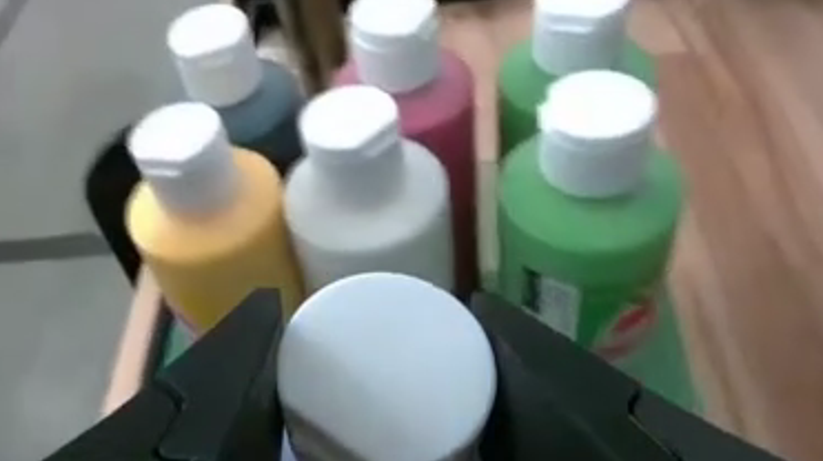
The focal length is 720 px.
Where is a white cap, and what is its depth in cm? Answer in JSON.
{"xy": [384, 349], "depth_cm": 8.6}
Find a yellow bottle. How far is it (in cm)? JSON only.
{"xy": [207, 229], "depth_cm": 21.3}
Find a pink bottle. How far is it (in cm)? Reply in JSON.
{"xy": [400, 60], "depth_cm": 22.5}
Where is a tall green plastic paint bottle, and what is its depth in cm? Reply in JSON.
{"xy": [577, 41], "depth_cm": 21.3}
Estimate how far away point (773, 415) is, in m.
0.281
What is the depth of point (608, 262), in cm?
19.0
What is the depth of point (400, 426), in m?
0.082
